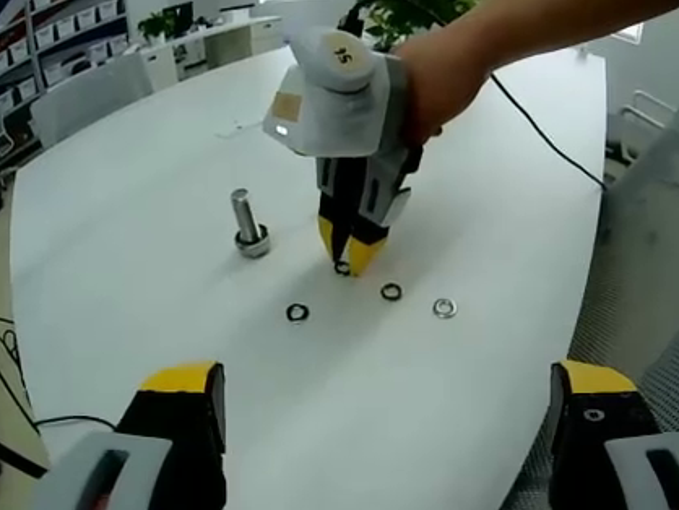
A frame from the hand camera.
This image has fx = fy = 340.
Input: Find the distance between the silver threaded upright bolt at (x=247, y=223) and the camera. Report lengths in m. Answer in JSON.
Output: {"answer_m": 0.311}
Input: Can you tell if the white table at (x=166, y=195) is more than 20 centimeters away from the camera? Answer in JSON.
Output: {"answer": true}
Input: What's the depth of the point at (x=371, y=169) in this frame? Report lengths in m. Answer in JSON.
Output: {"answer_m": 0.237}
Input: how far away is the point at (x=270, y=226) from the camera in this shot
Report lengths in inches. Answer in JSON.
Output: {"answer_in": 14.3}
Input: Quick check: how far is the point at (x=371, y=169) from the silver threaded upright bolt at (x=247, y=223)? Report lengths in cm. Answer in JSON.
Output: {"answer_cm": 13.5}
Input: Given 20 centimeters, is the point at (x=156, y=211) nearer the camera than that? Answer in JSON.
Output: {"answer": false}
